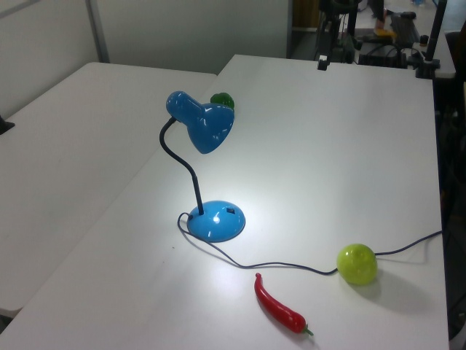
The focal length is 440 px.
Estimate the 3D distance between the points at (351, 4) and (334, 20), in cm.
4.8
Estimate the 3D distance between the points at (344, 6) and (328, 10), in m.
0.032
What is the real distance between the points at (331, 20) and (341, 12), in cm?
2.7
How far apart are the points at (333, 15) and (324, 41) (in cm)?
5.5
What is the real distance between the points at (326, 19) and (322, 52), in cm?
7.0
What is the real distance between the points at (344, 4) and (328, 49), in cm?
9.8
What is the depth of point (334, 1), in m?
0.932
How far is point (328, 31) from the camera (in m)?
0.941
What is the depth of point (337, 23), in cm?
97.3
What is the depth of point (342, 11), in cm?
94.3
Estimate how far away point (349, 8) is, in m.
0.949
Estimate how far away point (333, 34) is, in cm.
98.1
